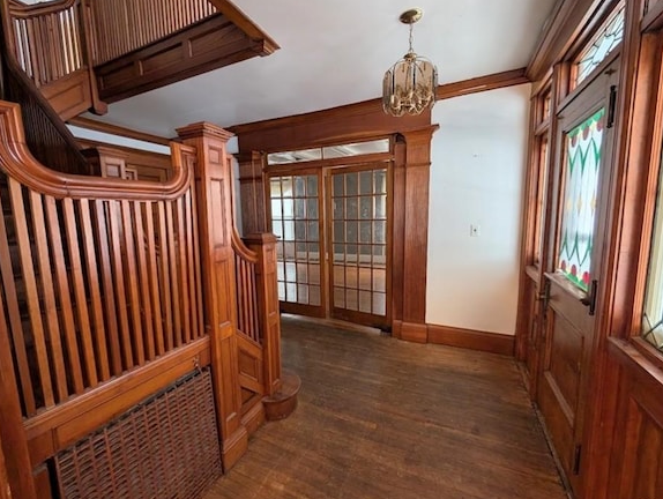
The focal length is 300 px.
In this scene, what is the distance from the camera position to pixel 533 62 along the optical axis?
2.34 meters

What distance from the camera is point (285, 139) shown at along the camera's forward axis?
3734 millimetres

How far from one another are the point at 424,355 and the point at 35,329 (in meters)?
2.89

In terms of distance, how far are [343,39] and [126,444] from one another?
8.55 ft

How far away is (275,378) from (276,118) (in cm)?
299

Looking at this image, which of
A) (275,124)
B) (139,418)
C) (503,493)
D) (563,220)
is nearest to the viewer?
(139,418)

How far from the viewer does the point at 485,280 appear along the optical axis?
299cm

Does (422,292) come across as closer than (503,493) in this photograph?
No

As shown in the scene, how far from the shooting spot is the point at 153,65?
2.69 metres

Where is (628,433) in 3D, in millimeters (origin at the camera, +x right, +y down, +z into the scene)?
(1113, 691, 1155)

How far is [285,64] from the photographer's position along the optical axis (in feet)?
7.86

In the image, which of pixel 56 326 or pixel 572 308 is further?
pixel 572 308

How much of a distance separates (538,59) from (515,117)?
0.51m

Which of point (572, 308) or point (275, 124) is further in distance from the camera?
point (275, 124)

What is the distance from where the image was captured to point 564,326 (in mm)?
1748

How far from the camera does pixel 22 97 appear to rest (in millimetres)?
2180

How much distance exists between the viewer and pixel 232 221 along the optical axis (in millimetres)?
1757

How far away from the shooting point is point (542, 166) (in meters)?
2.52

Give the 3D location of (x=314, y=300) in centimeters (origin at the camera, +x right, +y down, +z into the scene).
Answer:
(-23, 69, 401)

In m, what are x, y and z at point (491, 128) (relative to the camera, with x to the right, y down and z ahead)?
(1.47, -1.11, 2.78)

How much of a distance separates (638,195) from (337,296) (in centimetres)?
303

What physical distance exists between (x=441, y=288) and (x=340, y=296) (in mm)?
1257

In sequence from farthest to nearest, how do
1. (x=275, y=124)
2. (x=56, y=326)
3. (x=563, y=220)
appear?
(x=275, y=124)
(x=563, y=220)
(x=56, y=326)
